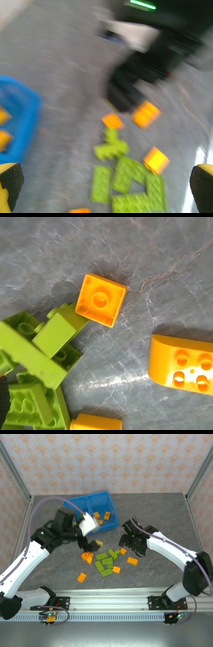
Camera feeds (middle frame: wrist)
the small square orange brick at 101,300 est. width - 3.3cm.
